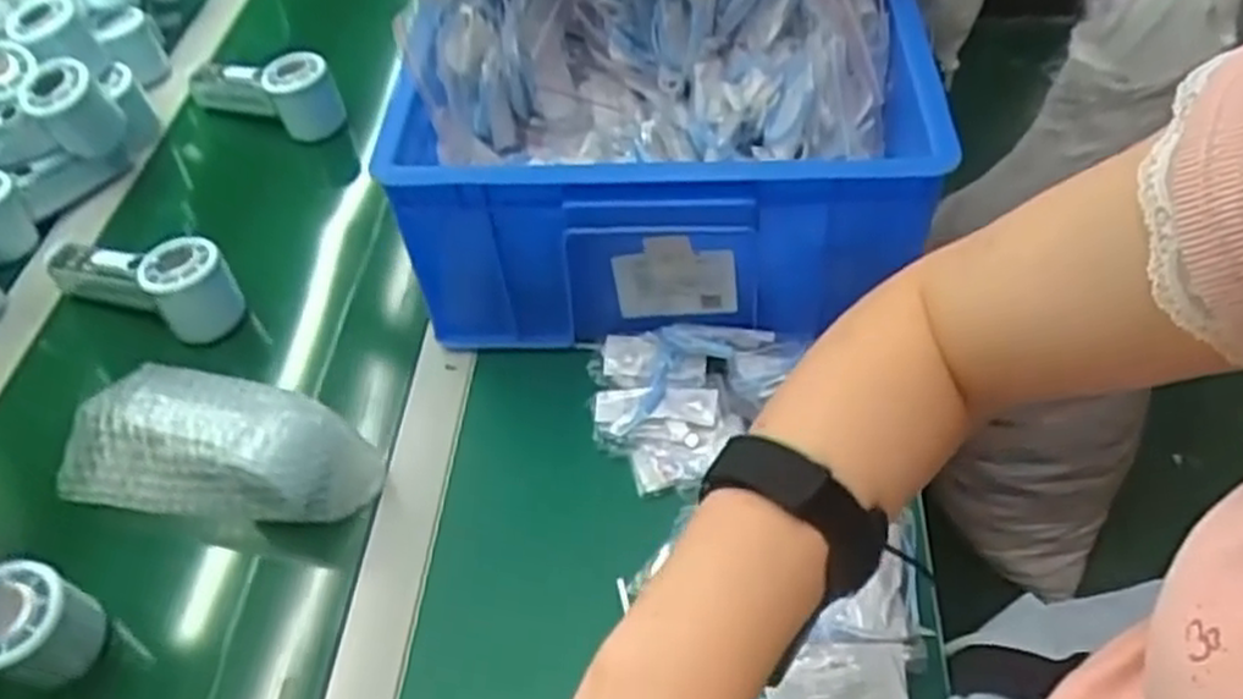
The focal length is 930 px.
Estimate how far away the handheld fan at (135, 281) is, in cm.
69.9
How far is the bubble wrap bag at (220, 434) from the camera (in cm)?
57.9
